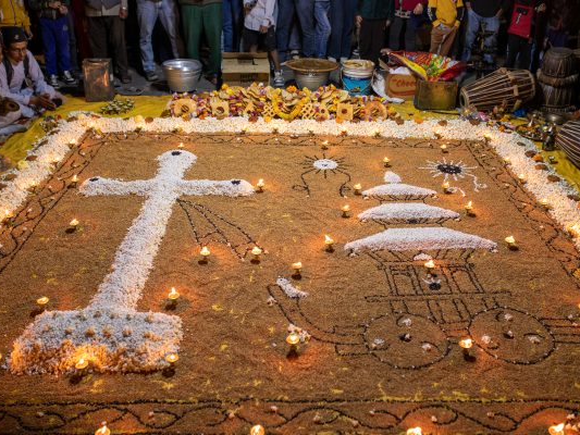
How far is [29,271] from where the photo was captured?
4208 mm

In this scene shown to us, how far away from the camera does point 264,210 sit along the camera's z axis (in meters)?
5.10

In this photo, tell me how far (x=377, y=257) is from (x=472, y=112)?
4.17 metres

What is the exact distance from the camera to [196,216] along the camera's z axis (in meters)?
4.99

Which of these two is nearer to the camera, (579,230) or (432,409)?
(432,409)

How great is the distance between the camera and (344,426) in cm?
296

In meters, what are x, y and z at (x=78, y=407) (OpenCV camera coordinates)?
(-1.21, 1.09, 3.05)

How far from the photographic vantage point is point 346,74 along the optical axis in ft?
27.4

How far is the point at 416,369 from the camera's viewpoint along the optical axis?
10.9ft

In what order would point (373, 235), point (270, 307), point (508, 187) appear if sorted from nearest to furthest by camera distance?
point (270, 307), point (373, 235), point (508, 187)

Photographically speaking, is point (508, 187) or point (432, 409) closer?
point (432, 409)

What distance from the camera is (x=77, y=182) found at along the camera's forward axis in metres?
5.57

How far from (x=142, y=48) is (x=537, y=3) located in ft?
22.4

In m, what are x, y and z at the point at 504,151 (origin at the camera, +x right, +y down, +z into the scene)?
(2.65, -0.81, 6.48)

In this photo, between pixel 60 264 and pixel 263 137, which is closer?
pixel 60 264

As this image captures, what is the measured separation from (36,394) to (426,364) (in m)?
2.37

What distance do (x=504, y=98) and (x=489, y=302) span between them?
477 cm

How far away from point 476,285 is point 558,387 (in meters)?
1.03

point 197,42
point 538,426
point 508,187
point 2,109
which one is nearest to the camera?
point 538,426

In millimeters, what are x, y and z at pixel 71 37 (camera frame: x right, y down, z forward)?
(-3929, -3237, 9546)

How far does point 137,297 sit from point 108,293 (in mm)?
214

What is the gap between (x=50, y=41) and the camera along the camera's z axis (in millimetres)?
8836

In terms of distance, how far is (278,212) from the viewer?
5.06 meters
